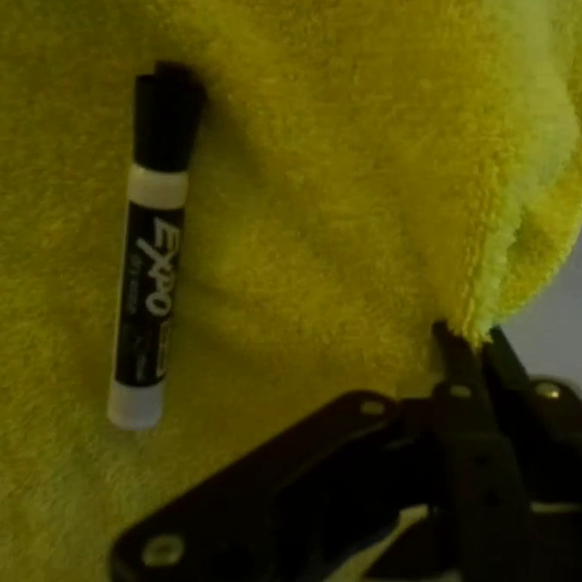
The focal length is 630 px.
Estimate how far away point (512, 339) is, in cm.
24.3
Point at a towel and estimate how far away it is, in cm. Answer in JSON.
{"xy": [417, 85], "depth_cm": 15.7}
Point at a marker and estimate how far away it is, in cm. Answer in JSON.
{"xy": [169, 98], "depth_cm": 15.9}
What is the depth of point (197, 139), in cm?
17.4
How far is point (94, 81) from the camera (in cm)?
17.6
